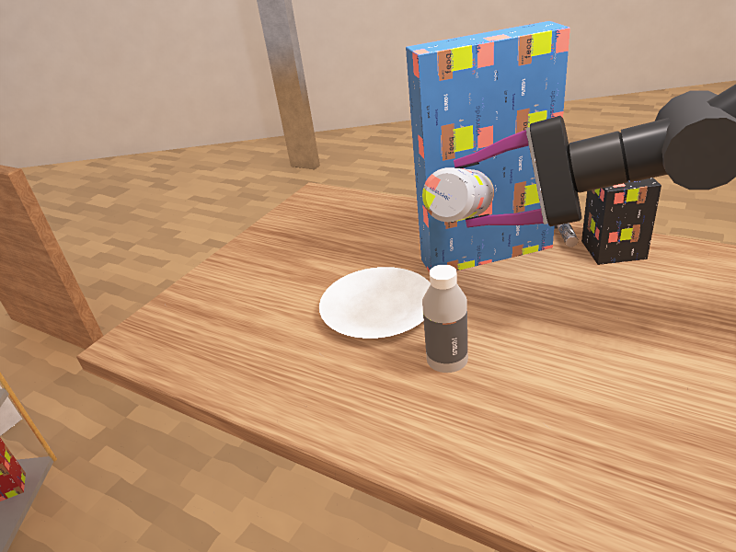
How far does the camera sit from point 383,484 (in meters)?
0.571

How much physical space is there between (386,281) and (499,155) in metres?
0.240

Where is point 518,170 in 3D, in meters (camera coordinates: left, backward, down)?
(-0.211, -0.796, -0.148)

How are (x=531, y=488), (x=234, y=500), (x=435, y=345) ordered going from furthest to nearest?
(x=234, y=500) > (x=435, y=345) > (x=531, y=488)

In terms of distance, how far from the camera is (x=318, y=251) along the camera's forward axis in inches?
37.72

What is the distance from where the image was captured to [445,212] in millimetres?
640

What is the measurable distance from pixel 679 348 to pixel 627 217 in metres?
0.203

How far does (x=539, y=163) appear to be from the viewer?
62.6 cm

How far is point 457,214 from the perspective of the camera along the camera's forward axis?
2.087ft

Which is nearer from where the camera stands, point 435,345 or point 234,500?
point 435,345

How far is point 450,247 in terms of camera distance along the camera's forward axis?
83.8cm

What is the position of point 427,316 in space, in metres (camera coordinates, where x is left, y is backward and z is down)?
(-0.068, -0.653, 0.046)

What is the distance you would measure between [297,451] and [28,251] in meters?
1.691

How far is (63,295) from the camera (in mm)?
1955

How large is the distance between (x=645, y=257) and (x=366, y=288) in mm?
410

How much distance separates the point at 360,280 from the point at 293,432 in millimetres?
283

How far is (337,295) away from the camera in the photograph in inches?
32.54

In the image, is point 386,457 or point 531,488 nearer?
point 531,488

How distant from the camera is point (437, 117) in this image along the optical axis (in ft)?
2.379

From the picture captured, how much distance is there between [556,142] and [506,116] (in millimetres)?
148

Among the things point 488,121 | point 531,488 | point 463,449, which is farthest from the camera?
point 488,121

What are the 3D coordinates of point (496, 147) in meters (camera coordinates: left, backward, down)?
(-0.150, -0.663, -0.150)

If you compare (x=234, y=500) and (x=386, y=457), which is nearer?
(x=386, y=457)
